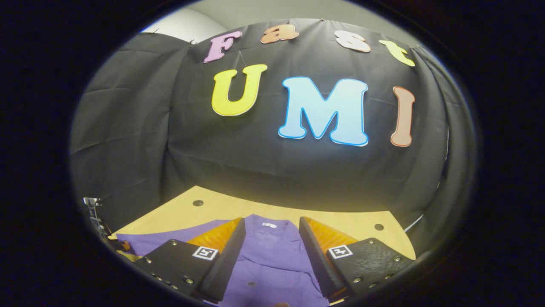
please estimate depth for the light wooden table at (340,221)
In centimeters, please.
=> Approx. 46.2 centimeters
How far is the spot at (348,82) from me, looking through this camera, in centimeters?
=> Approx. 41.7 centimeters
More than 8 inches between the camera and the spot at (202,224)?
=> Yep
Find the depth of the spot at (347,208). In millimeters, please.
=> Approx. 523 millimeters
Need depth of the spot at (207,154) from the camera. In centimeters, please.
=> Approx. 66.3 centimeters
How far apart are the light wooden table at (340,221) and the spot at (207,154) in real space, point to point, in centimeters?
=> Approx. 73.2 centimeters
